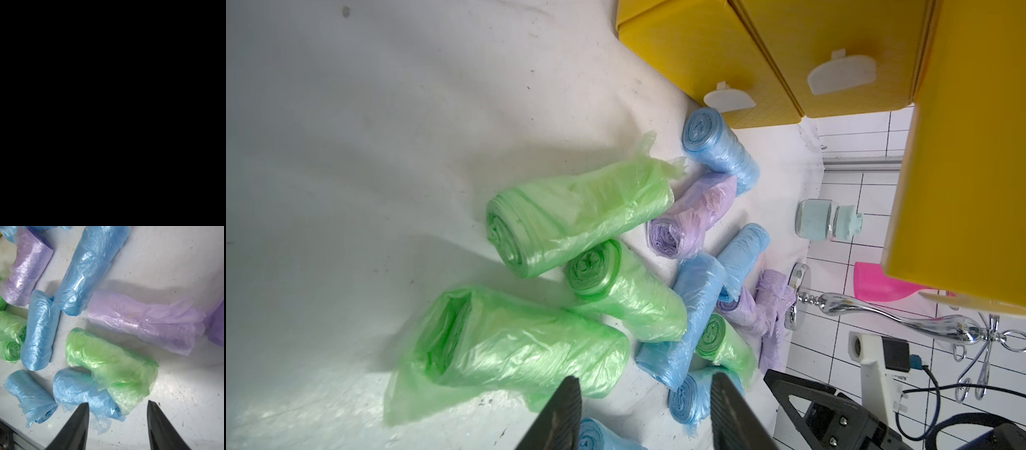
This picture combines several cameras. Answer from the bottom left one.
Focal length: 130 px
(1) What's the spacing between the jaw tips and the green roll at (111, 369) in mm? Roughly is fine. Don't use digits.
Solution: Thirty-four millimetres
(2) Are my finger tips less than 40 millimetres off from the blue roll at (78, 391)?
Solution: Nope
